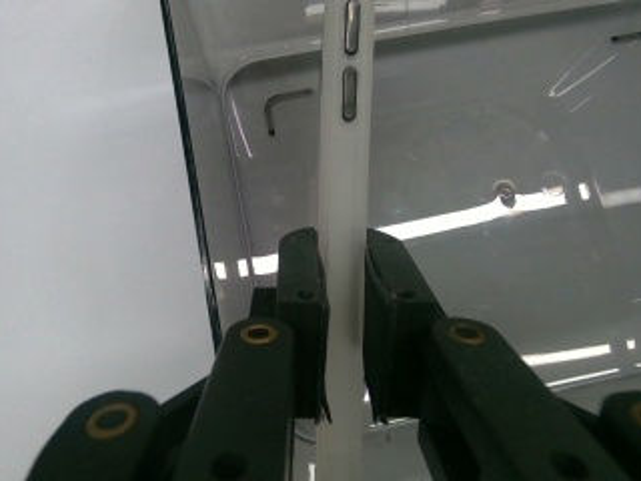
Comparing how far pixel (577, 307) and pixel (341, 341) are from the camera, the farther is pixel (577, 307).
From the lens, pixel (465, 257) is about 18.7 cm away.
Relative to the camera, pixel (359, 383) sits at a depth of 9.4 cm.
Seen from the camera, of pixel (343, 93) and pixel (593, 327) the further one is pixel (593, 327).
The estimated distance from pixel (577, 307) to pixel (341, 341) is 13.8 cm.
